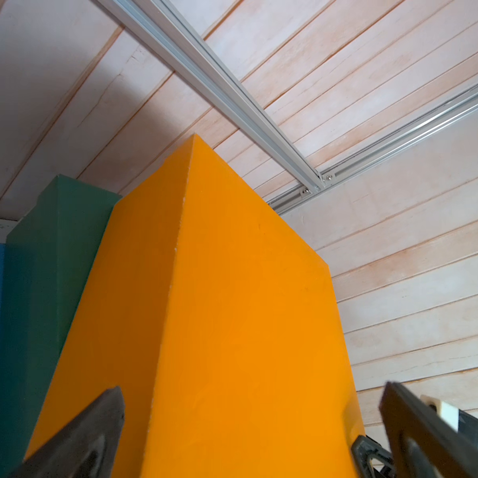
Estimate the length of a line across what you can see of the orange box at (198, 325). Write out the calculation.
True span ≈ 28.1 cm
Edges: (85, 286), (353, 380)
Span in pixels = √((353 - 85)² + (380 - 286)²) = 284 px
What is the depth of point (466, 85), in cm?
49.7
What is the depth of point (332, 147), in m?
0.550
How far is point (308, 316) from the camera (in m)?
0.271
